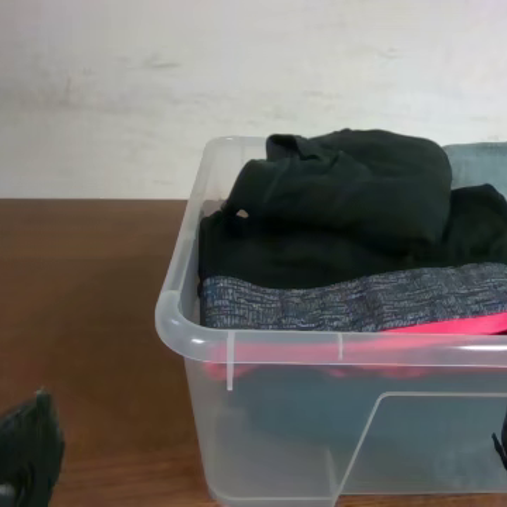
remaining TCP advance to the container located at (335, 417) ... 8.6 cm.
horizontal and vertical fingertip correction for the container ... 2.3 cm right; 8.8 cm down.
